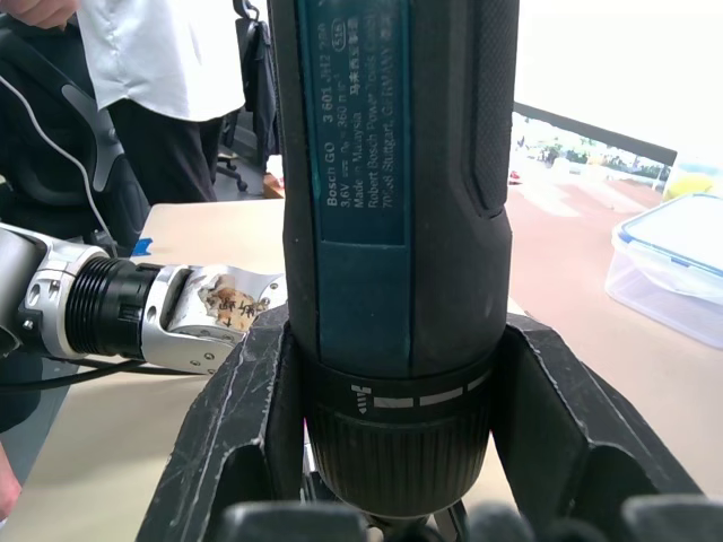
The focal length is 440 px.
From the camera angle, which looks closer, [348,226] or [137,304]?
[348,226]

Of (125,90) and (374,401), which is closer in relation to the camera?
(374,401)

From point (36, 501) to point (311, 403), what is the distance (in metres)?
0.262

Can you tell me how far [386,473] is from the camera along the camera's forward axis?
0.256 feet

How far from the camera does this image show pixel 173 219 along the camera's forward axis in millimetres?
558

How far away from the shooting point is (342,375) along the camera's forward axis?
71 millimetres

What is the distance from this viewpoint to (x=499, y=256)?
69 millimetres

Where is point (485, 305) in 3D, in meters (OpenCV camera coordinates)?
(0.019, 0.006, 0.069)

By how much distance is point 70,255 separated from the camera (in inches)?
9.36

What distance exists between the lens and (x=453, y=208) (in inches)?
2.45

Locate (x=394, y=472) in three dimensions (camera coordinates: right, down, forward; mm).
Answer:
(5, 37, 78)

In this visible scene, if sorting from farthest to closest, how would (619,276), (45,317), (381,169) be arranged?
1. (619,276)
2. (45,317)
3. (381,169)

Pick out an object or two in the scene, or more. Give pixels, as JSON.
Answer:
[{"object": "person", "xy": [146, 68]}]

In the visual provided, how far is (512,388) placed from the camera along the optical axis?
78 mm

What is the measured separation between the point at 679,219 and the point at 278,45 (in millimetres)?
536

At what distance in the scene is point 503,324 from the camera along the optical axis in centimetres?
7.7

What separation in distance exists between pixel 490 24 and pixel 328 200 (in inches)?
1.26

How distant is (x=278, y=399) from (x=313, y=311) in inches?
0.56
